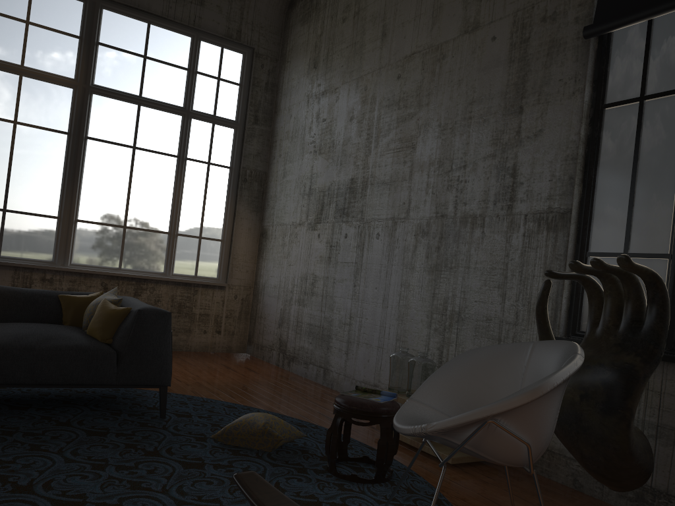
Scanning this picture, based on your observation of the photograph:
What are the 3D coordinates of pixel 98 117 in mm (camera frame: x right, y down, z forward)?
(-2988, -1929, 7305)

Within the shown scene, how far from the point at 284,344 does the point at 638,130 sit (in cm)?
487

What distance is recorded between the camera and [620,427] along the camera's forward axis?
2980 mm

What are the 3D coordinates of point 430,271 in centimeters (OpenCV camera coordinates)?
(84, 0, 527)

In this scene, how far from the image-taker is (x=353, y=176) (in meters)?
6.51

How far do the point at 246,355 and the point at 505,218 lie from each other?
4.76m

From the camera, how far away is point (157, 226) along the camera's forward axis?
25.5ft

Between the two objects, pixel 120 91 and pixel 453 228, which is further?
pixel 120 91

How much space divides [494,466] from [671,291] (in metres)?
1.68

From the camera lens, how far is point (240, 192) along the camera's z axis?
8282 mm

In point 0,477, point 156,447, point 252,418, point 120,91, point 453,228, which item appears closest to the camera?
point 0,477

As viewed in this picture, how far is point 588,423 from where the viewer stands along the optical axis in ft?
10.3

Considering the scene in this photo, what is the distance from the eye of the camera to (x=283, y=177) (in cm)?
802

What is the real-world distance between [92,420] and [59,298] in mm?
1219

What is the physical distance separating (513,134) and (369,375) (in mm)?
2704

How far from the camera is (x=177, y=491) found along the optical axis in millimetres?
3052

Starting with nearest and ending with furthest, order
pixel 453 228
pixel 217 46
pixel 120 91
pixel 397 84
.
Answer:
pixel 453 228, pixel 397 84, pixel 120 91, pixel 217 46

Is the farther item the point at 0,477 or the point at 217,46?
the point at 217,46

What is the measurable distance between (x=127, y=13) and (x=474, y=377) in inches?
265

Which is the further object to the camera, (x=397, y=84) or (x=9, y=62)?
(x=9, y=62)

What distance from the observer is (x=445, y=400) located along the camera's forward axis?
9.66ft

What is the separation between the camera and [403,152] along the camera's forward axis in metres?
5.79

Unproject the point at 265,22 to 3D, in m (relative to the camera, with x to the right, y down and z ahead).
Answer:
(-1.02, -3.58, 8.37)
